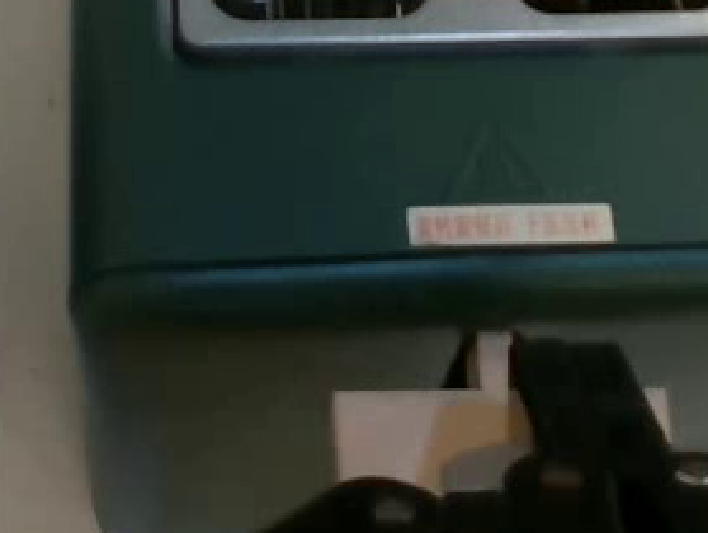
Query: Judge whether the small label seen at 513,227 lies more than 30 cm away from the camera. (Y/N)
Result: N
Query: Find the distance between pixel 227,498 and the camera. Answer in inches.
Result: roughly 12.0 in
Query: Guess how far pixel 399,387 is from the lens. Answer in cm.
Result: roughly 24.7 cm
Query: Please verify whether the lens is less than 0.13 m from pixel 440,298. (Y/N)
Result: N
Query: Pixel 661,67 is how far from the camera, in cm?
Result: roughly 23.5 cm
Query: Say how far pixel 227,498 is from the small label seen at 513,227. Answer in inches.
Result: roughly 4.3 in
